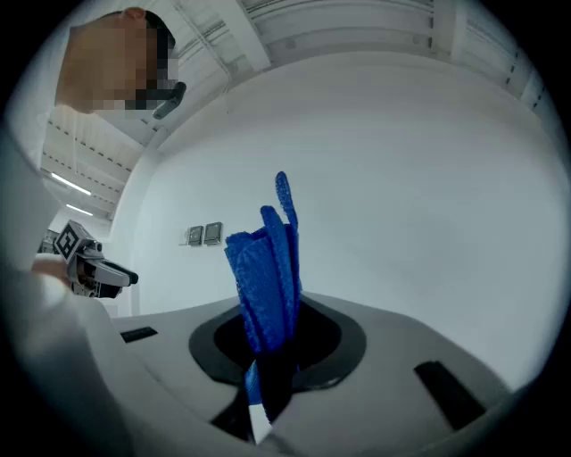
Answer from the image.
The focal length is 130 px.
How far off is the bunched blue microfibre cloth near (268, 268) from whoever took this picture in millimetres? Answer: The depth is 76 mm.
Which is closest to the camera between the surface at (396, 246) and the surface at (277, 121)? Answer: The closer one is the surface at (396, 246).
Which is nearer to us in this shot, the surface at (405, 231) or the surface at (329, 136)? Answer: The surface at (405, 231) is in front.
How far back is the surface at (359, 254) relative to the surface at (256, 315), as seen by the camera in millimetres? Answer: by 216 mm
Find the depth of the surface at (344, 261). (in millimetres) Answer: 286 mm or so.
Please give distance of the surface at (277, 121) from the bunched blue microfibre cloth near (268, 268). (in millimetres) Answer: Around 720 mm, point to point.
